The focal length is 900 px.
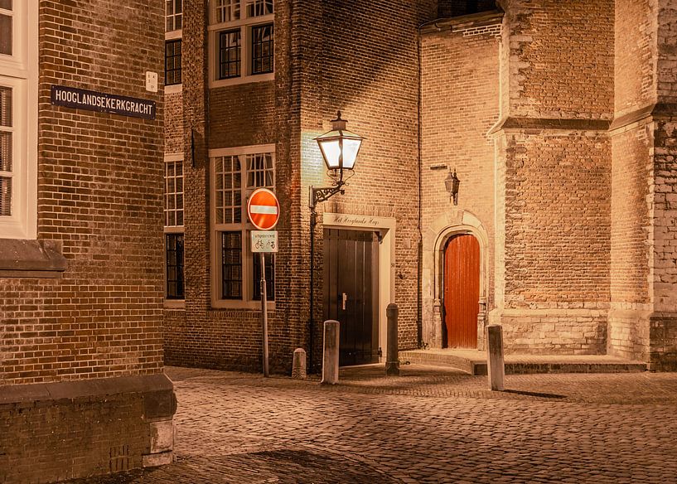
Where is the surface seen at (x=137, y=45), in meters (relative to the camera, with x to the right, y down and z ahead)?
(-1.87, -1.83, 8.36)

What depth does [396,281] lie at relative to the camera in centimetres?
1792

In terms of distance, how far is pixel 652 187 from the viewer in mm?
15680

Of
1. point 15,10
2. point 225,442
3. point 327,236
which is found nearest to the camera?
point 15,10

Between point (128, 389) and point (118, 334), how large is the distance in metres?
0.50

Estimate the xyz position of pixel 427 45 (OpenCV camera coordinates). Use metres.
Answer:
(1.85, -4.07, 18.56)

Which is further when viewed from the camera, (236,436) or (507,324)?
(507,324)

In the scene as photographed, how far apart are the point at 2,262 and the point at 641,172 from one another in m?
12.1

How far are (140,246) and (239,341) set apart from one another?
837 centimetres

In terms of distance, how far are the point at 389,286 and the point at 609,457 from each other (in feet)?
30.7

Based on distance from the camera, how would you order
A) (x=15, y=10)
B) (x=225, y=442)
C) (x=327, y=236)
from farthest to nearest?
(x=327, y=236) > (x=225, y=442) > (x=15, y=10)

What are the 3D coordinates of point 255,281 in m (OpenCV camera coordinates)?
(-1.54, 0.73, 16.66)

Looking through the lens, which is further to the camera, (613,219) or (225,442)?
(613,219)

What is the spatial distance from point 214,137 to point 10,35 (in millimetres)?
9562

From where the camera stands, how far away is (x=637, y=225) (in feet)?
53.0

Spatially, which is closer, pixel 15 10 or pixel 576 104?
pixel 15 10

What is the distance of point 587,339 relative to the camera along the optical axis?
1695cm

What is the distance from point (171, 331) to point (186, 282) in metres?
1.09

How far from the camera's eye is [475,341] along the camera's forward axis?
59.1 feet

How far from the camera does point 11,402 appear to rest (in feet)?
23.6

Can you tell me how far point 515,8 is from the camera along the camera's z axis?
56.1ft

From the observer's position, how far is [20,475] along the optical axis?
7.20m

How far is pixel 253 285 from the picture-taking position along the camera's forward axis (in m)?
16.6
